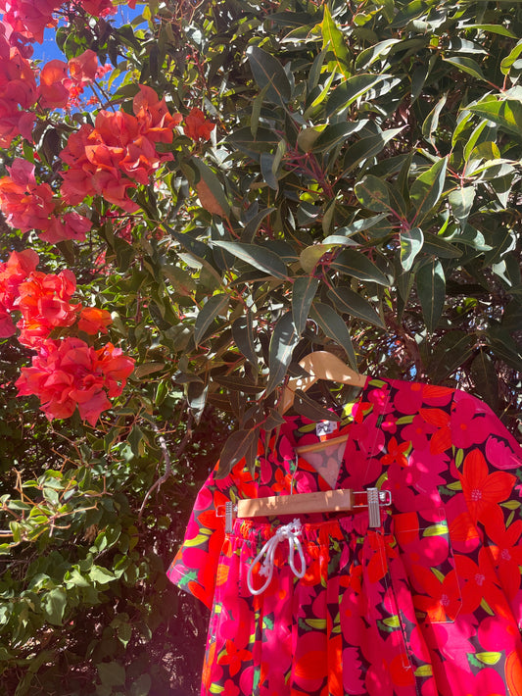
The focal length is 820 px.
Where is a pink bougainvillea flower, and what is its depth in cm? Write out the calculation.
Position in the image: (74, 377)
Opposite edges: (16, 382), (131, 372)
Span in the image = √((131 - 16)² + (382 - 372)²) = 115 px
Actual span ≈ 18.4 cm
Distance = focal length · actual span / span in the image = 820 · 18.4 / 115 = 131.2 cm
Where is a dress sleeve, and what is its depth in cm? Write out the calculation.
Position in the image: (202, 543)
Opposite edges: (192, 594), (214, 470)
Span in the image = √((214 - 192)² + (594 - 470)²) = 126 px
Actual span ≈ 24.3 cm
Distance = focal length · actual span / span in the image = 820 · 24.3 / 126 = 158.1 cm
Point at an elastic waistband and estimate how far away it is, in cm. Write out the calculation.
Position in the image: (311, 529)
Opposite edges: (229, 535), (388, 525)
Span in the image = √((388 - 229)² + (535 - 525)²) = 159 px
Actual span ≈ 28.3 cm
Distance = focal length · actual span / span in the image = 820 · 28.3 / 159 = 145.9 cm
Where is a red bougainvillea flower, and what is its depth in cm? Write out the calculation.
Position in the image: (118, 151)
Opposite edges: (65, 199), (166, 107)
Span in the image = √((166 - 65)² + (199 - 107)²) = 137 px
Actual span ≈ 21.3 cm
Distance = focal length · actual span / span in the image = 820 · 21.3 / 137 = 127.5 cm
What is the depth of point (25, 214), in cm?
134.9
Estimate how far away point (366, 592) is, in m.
1.360
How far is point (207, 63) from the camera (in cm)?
188.1
